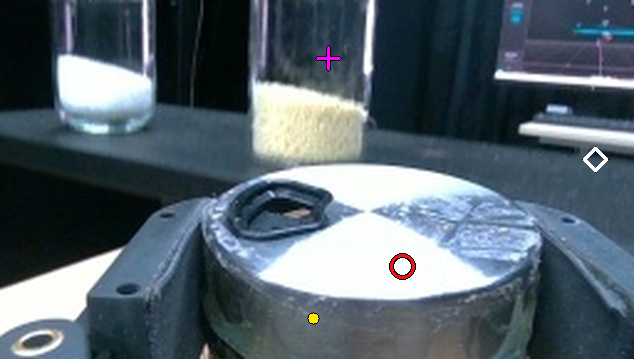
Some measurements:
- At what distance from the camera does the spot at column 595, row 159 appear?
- 0.328 metres
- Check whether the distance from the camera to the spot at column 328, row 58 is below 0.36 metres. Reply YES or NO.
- YES
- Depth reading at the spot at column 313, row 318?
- 0.068 metres
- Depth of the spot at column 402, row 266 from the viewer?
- 0.075 metres
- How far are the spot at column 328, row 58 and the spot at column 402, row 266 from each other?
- 0.174 metres
